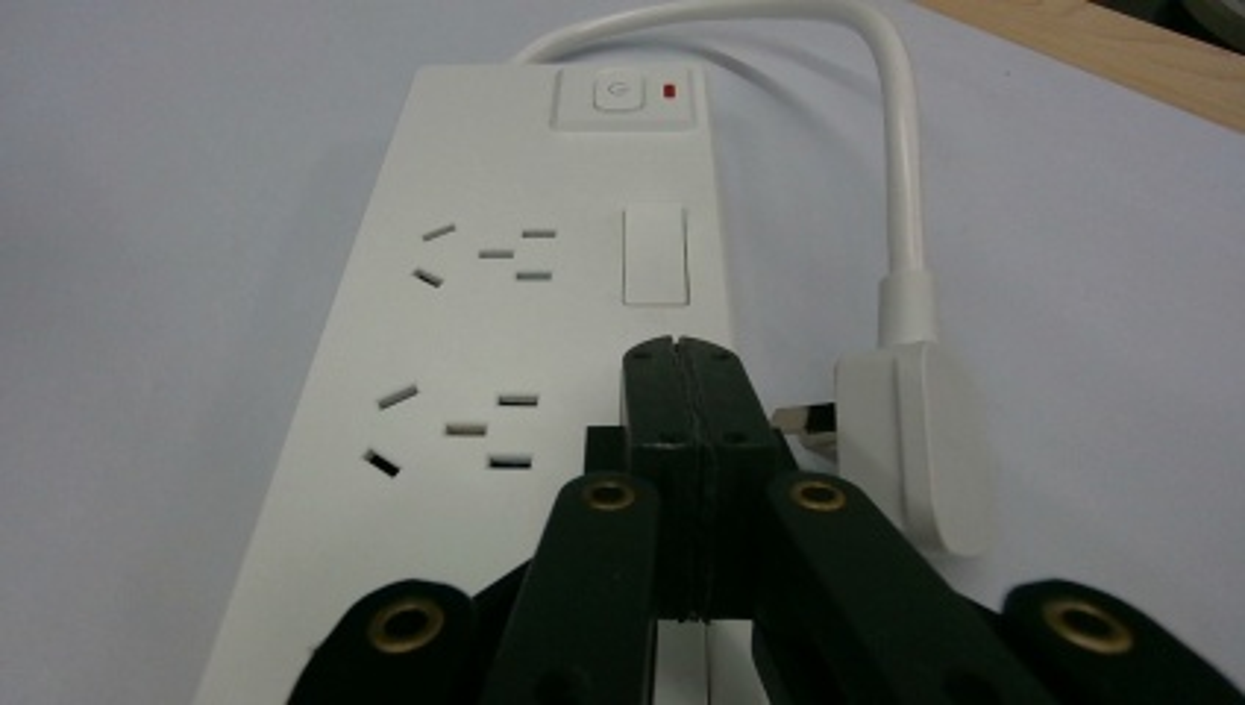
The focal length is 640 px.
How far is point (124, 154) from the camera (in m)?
0.208
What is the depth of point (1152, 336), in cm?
15.7
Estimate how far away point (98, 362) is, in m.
0.160
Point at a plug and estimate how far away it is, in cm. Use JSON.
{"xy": [908, 436], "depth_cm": 10.4}
